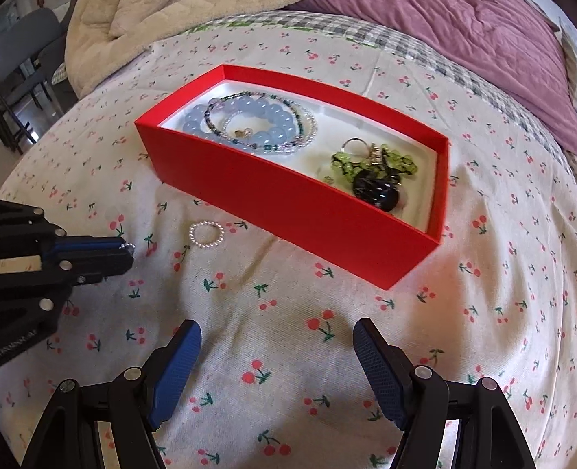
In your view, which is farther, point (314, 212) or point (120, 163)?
point (120, 163)

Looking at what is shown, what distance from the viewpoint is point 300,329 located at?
0.394 feet

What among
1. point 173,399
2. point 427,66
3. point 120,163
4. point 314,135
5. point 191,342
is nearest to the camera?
point 173,399

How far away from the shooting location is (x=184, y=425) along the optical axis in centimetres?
9.0

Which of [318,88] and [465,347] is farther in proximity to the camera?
[318,88]

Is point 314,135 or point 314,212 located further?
point 314,135

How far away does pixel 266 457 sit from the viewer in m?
0.09

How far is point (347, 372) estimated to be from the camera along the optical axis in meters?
0.11

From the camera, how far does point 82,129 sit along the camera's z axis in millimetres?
227

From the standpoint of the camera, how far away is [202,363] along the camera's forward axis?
0.11 metres

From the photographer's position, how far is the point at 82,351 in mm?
102

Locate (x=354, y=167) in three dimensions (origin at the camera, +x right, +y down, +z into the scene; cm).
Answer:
(3.6, -3.7, 13.0)

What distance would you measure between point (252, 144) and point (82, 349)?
0.16 m

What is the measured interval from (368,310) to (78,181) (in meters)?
0.26

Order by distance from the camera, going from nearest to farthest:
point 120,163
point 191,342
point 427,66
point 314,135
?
point 191,342, point 314,135, point 120,163, point 427,66

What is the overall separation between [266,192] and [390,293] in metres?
0.09

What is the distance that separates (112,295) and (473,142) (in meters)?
0.37

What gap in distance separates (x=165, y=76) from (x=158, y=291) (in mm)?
274

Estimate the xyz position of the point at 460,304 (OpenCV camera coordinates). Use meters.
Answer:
(0.104, 0.039, 0.120)

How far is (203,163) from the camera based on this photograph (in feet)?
0.42

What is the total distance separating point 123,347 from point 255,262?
0.309ft

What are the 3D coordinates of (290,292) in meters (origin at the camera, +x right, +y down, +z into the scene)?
(0.001, 0.030, 0.129)

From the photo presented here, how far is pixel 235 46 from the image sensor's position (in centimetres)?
28.4
